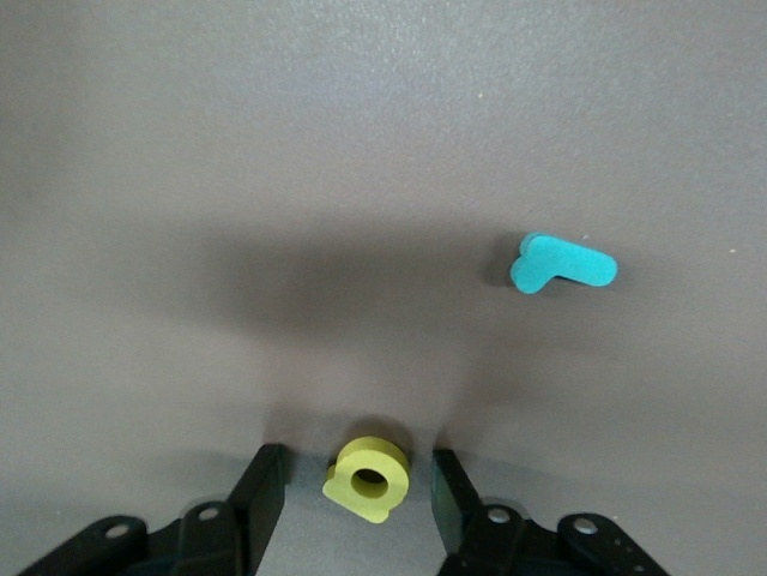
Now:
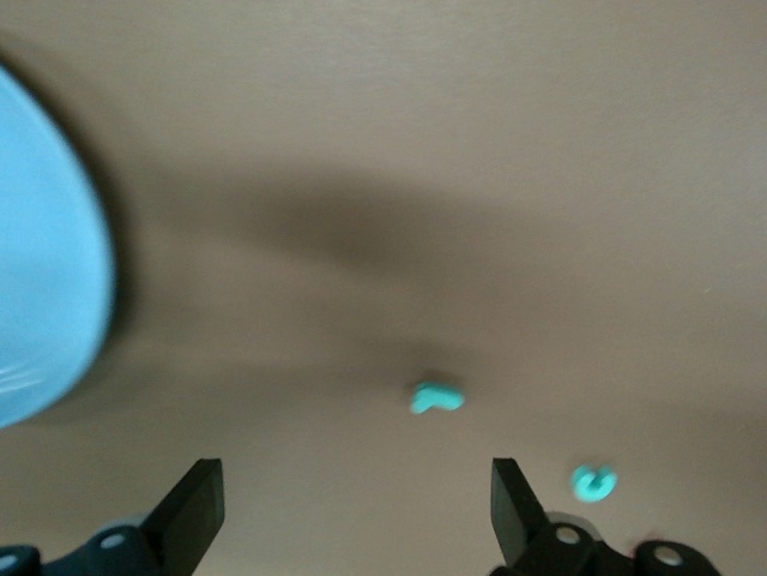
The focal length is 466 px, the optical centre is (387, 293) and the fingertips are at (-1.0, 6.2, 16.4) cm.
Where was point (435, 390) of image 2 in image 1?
[557, 242]
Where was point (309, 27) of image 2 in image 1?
out of view
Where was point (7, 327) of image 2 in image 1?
out of view
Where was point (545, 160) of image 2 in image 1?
out of view
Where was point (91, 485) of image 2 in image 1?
out of view
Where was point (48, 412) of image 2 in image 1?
out of view
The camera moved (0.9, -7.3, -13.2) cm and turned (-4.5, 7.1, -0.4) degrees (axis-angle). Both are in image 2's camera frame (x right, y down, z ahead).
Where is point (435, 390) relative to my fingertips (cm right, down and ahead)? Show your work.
In image 1: (557, 242)
Lens distortion: small
With the camera's turn undone = (557, 242) rotated by (4.5, -7.1, 0.4) degrees = (496, 208)
Shift in y = 208 - 390 = -182 px
Pixels from centre = 208 - 293 = -85 px
Depth = (focal length × move down - pixels from centre × move ahead) / shift = (466 × (-7.3) - (-85) × (-13.2)) / (-182) = (-3401.8 - 1122) / (-182) = -4523.8 / (-182) = 24.9 cm
Right of the camera = (x - centre x) × depth / focal length = (435 - 387) × 24.9 / 466 = 2.6 cm
Down from the camera = (y - centre y) × depth / focal length = (390 - 293) × 24.9 / 466 = 5.2 cm
Offset = (right, down, depth) - fingertips = (2.6, 5.2, 24.9) - (-1.0, 6.2, 16.4) = (3.6, -1.0, 8.5) cm
Would the fingertips close on that exact spot? no
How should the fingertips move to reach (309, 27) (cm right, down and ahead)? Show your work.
In image 1: out of view, so can't triangulate
Depth by eye ≈ 19.3 cm
Right of the camera = (x - centre x) × depth / focal length = (309 - 387) × 19.3 / 466 = -3.2 cm
Down from the camera = (y - centre y) × depth / focal length = (27 - 293) × 19.3 / 466 = -11.0 cm
Offset = (right, down, depth) - fingertips = (-3.2, -11.0, 19.3) - (-1.0, 6.2, 16.4) = (-2.2, -17.2, 2.9) cm
Would the fingertips close on that exact spot? no
